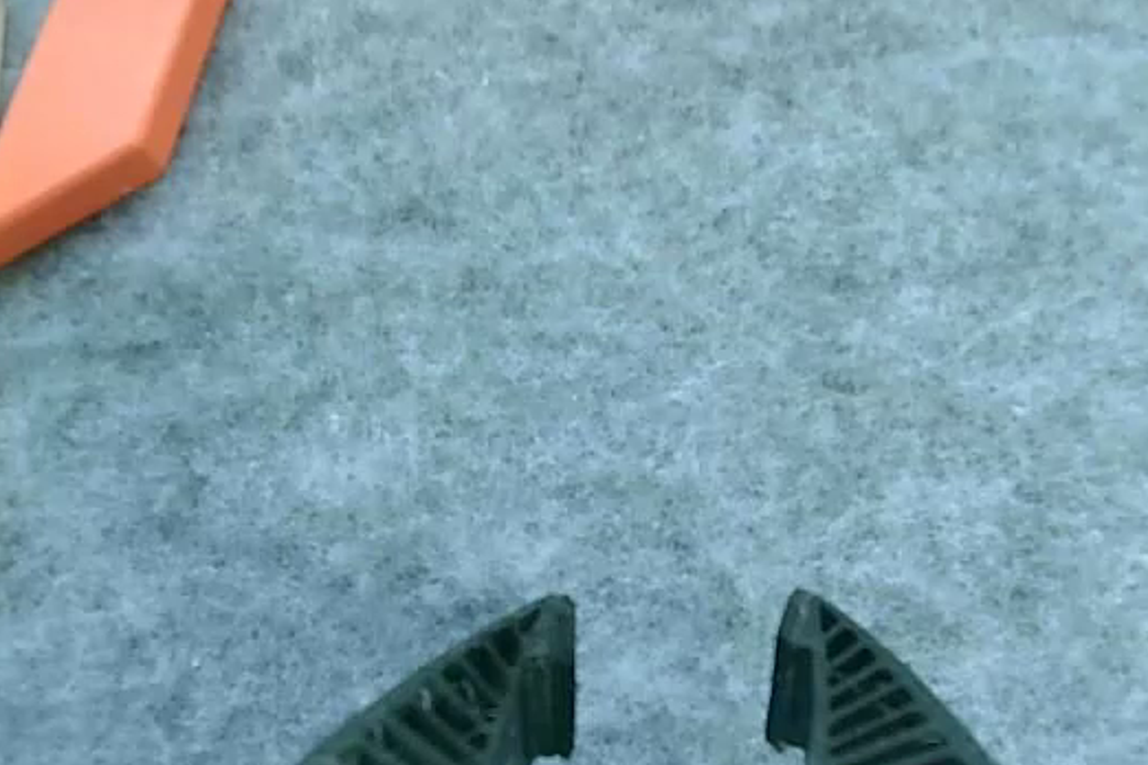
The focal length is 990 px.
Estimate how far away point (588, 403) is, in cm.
15.6
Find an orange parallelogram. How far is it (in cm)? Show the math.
Position in the image: (108, 86)
Endpoints: (30, 61), (185, 124)
Size in pixels = √((185 - 30)² + (124 - 61)²) = 167 px
True size ≈ 2.7 cm
Depth = focal length × true size / size in pixels = 990 × 2.7 / 167 = 16.0 cm
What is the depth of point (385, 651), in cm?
14.7
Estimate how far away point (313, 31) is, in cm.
17.7
